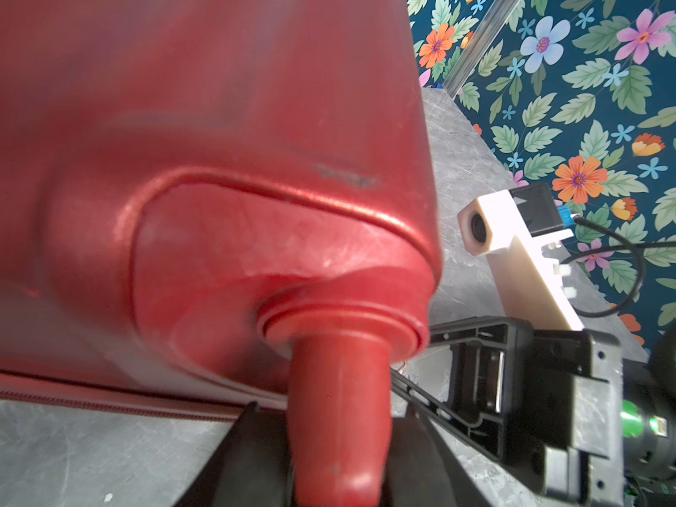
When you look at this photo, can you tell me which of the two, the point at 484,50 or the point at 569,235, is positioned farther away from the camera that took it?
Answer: the point at 484,50
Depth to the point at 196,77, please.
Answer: 2.5 inches
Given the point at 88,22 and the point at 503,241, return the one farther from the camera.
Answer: the point at 503,241
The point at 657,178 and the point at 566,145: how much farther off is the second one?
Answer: 3.6 inches
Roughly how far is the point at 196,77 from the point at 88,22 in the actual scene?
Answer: 1.2 inches
